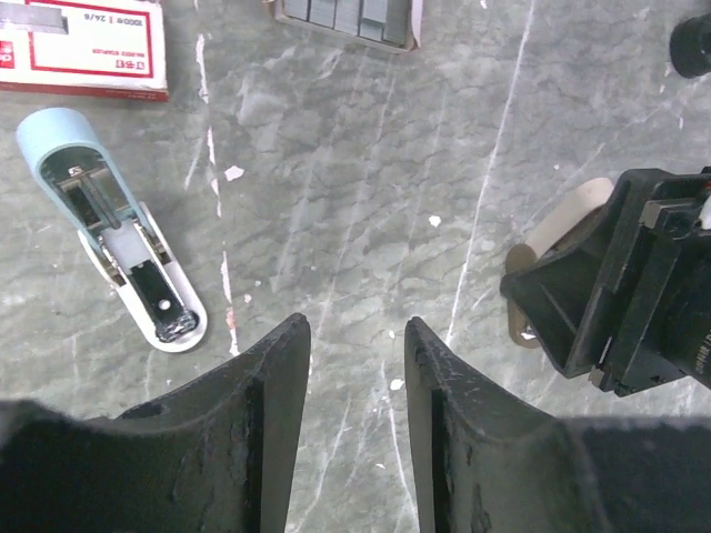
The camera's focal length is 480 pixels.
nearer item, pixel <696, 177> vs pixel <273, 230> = Pixel <696, 177>.
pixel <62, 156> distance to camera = 148 millimeters.
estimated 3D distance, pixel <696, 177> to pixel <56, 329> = 265 millimeters.
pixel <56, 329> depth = 207 millimeters.
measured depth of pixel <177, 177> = 222 millimeters.
